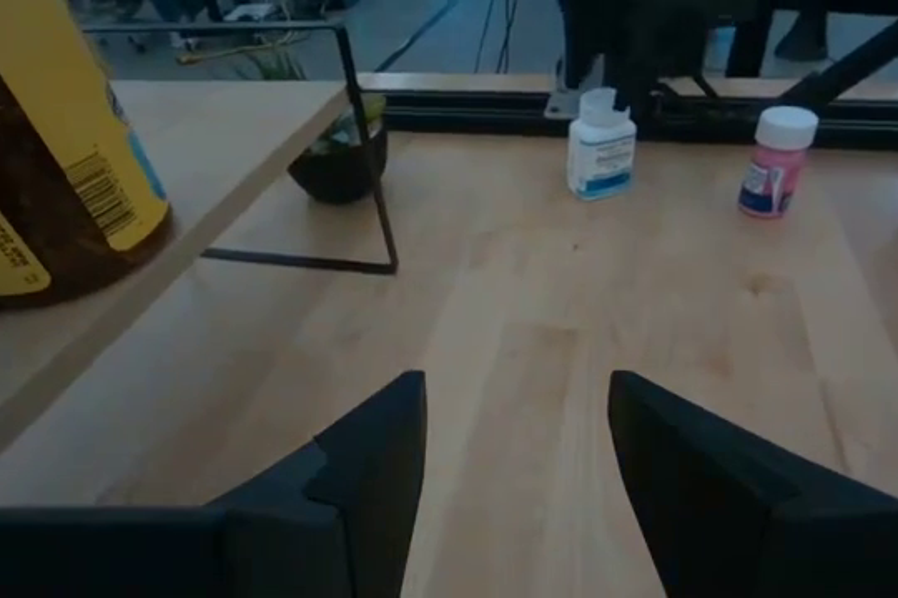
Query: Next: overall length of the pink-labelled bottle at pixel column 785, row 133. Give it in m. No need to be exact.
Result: 0.08 m
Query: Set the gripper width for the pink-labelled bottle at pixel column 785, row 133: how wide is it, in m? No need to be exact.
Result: 0.04 m
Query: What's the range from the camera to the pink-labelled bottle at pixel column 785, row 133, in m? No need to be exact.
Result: 0.39 m
